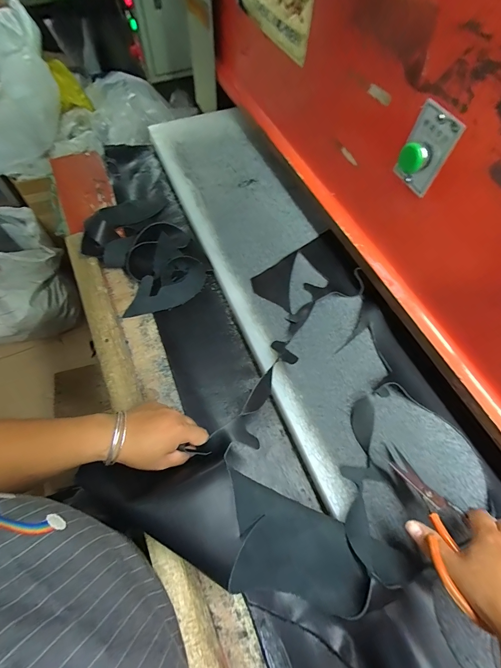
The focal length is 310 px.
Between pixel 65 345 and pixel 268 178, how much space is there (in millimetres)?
1265

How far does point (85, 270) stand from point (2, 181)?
962mm

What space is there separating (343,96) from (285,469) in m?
0.650

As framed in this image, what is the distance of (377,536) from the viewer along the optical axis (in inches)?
15.72

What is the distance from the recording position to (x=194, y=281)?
1.987 feet

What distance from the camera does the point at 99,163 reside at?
2.247ft

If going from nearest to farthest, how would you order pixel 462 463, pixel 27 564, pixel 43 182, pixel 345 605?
pixel 27 564, pixel 345 605, pixel 462 463, pixel 43 182

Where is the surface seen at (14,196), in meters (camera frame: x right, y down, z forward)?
(-0.913, -0.531, 1.210)

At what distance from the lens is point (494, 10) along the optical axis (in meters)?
0.281

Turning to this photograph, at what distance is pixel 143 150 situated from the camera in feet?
2.502

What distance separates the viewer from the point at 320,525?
1.291 feet

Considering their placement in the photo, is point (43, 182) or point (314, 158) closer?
point (314, 158)

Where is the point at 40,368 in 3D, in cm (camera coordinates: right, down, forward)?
(-93.0, 15.2, 138.2)

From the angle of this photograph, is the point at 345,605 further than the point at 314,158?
No

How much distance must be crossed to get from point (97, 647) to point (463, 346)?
499 mm

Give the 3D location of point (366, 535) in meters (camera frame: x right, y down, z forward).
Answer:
(0.143, 0.250, 0.391)

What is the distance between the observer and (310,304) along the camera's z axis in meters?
0.555

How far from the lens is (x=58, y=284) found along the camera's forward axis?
1403 mm

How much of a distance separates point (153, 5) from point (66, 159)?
3.483 feet

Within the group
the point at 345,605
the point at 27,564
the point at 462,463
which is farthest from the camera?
the point at 462,463

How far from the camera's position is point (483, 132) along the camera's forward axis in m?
0.325

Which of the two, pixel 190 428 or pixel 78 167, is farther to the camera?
pixel 78 167

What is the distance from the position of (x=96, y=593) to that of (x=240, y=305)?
0.422m
